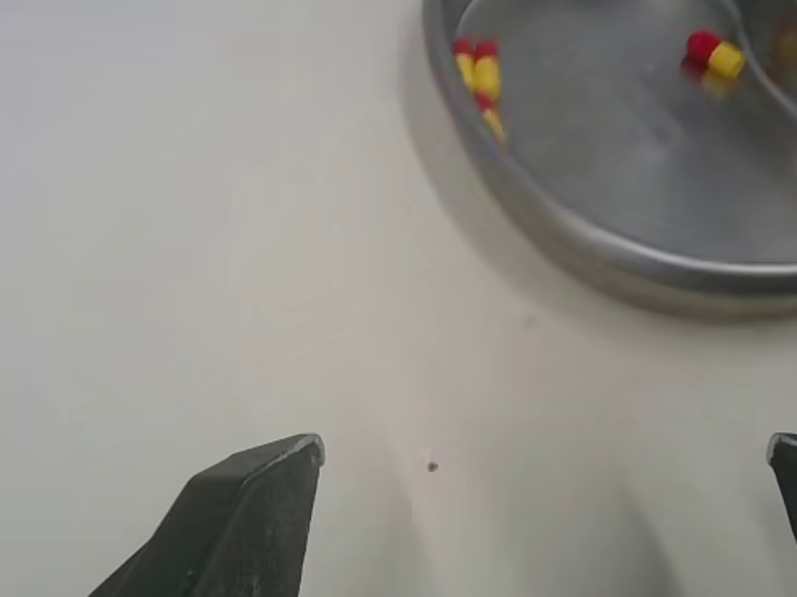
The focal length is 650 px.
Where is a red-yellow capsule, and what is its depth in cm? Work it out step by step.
Position in the image: (708, 48)
Opposite edges: (688, 39), (742, 68)
Apparent size = √((742 − 688)² + (68 − 39)²) = 61 px
Real size ≈ 1.9 cm
Distance = focal length × real size / apparent size = 650 × 1.9 / 61 = 20.2 cm
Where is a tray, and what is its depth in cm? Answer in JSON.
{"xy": [705, 221], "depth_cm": 16.9}
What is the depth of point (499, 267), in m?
0.16
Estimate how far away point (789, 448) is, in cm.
9.8
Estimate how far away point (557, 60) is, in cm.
20.2
